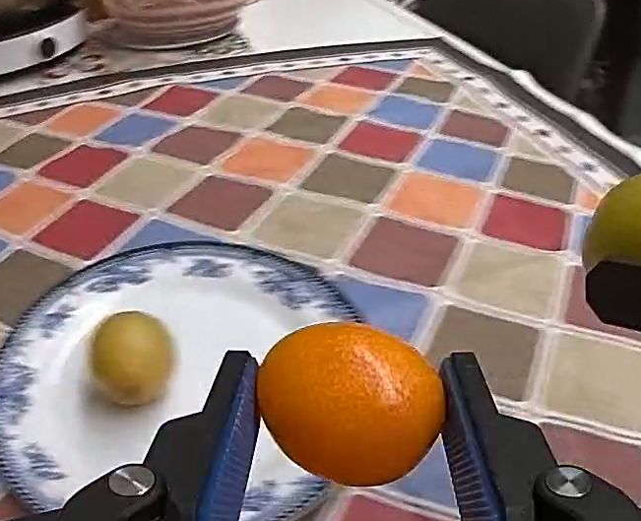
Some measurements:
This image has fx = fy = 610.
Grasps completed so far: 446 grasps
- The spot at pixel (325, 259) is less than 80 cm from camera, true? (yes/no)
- yes
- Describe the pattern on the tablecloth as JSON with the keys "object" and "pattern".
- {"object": "tablecloth", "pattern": "multicoloured checks"}
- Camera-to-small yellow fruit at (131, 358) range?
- 28.4 cm
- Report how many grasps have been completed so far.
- So far, 446 grasps have been completed.
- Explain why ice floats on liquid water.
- Ice floats because it is less dense than liquid water.
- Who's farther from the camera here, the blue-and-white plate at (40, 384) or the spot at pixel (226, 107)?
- the spot at pixel (226, 107)
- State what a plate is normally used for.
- A plate is normally used for holding and serving food.
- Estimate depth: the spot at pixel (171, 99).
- 62.6 cm
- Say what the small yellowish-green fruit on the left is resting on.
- The small yellowish-green fruit is resting on a plate.
